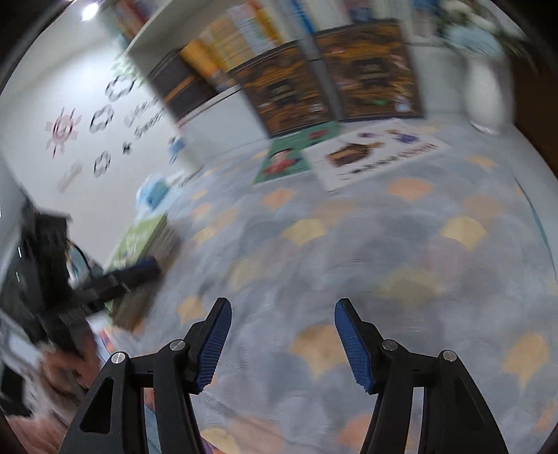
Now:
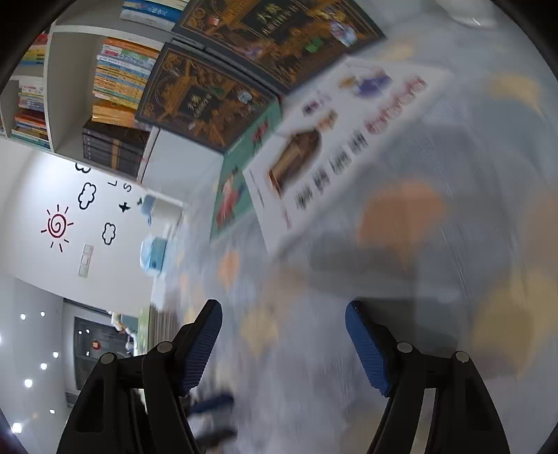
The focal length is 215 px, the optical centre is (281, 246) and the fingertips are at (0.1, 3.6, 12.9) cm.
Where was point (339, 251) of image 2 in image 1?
[376, 195]
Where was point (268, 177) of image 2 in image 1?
[328, 157]
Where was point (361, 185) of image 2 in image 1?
[391, 174]
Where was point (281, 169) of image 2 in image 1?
[341, 156]
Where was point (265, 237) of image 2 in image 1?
[324, 183]
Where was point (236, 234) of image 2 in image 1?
[291, 180]
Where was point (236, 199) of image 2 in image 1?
[290, 164]
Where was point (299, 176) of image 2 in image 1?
[352, 162]
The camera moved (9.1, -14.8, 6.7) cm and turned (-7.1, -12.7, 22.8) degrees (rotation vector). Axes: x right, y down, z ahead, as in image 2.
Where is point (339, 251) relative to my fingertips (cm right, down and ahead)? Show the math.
In image 1: (376, 195)
Lens distortion: too large to triangulate
Depth ≈ 13.9 cm
Right of the camera ≈ 3.9 cm
Down from the camera ≈ 0.3 cm
From the fingertips = (right, down, depth) − fingertips = (3.9, 0.3, 13.9) − (0.1, 3.6, 12.9) = (3.8, -3.3, 1.0) cm
Would the fingertips close on that exact spot? no
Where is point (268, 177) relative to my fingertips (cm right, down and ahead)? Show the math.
In image 1: (328, 157)
Lens distortion: too large to triangulate
Depth ≈ 23.7 cm
Right of the camera ≈ -1.5 cm
Down from the camera ≈ -7.9 cm
From the fingertips = (right, down, depth) − fingertips = (-1.5, -7.9, 23.7) − (0.1, 3.6, 12.9) = (-1.6, -11.5, 10.8) cm
Would the fingertips close on that exact spot? no
